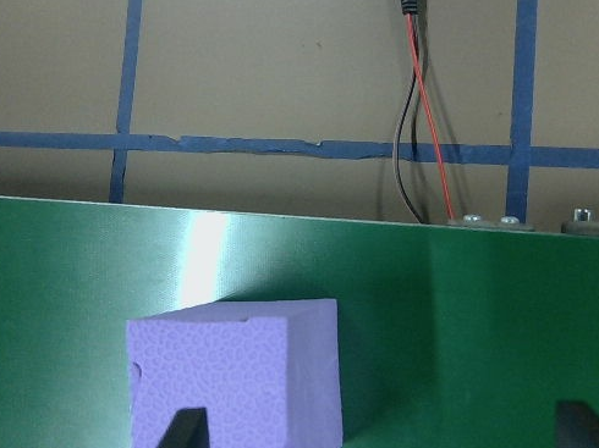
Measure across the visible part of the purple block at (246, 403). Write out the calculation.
Real size: about 7.8 cm
Endpoints: (129, 407), (339, 400)
Apparent size = sqrt((339 - 129)^2 + (407 - 400)^2) = 210 px
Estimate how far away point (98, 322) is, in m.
0.26
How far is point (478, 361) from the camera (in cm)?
21.6
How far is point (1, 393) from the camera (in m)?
0.28
